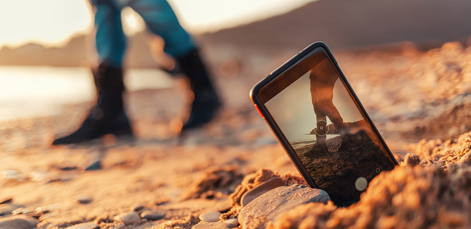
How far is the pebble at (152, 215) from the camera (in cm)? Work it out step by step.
Edges: (139, 215), (165, 214)
Physical size: about 2.4 cm
Size in the image = sqrt((165 - 139)^2 + (215 - 214)^2) = 26 px
Focal length: about 550 px
Distance from the camera = focal length * physical size / size in the image = 550 * 2.4 / 26 = 50.8 cm
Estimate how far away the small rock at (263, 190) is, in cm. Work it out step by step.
Edges: (240, 201), (282, 179)
Physical size: about 4.3 cm
Size in the image = sqrt((282 - 240)^2 + (201 - 179)^2) = 47 px
Distance from the camera = focal length * physical size / size in the image = 550 * 4.3 / 47 = 50.3 cm
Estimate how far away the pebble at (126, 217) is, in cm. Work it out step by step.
Edges: (114, 219), (138, 213)
Physical size: about 2.3 cm
Size in the image = sqrt((138 - 114)^2 + (219 - 213)^2) = 25 px
Distance from the camera = focal length * physical size / size in the image = 550 * 2.3 / 25 = 50.6 cm
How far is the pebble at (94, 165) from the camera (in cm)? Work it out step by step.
Edges: (84, 169), (101, 166)
Physical size: about 2.3 cm
Size in the image = sqrt((101 - 84)^2 + (169 - 166)^2) = 17 px
Distance from the camera = focal length * physical size / size in the image = 550 * 2.3 / 17 = 74.4 cm
